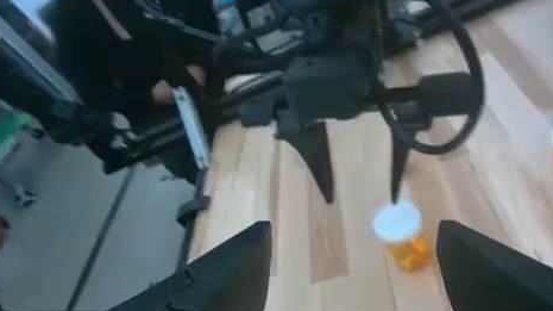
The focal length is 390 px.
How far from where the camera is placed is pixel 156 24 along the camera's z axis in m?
0.658

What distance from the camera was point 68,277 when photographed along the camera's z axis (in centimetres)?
209.1

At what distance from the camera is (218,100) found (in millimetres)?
787

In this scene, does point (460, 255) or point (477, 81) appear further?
point (477, 81)

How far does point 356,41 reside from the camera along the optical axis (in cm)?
26.9

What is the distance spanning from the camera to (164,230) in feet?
6.423

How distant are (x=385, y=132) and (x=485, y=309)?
0.482 meters

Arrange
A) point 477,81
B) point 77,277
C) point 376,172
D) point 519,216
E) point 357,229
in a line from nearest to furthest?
point 477,81
point 519,216
point 357,229
point 376,172
point 77,277

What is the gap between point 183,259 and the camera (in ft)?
1.851

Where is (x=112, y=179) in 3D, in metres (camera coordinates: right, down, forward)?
(-1.064, 0.159, 2.651)

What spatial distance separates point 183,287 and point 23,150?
4.599 meters

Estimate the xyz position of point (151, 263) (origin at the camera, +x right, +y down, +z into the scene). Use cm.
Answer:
(-56.6, 49.8, 182.2)

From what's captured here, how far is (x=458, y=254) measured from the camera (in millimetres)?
87

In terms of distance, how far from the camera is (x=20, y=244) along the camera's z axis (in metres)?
2.625

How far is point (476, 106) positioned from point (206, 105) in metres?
0.575

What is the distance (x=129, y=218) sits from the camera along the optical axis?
2202mm

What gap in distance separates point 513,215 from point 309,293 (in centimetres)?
22.8

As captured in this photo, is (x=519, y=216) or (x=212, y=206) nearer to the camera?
(x=519, y=216)

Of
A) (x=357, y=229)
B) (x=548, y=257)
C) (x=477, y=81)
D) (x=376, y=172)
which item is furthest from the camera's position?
(x=376, y=172)

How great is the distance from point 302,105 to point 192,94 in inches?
20.17

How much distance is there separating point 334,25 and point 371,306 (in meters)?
0.266

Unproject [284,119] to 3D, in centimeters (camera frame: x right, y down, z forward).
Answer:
(0.8, -2.9, 32.1)

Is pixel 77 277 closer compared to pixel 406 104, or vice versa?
pixel 406 104
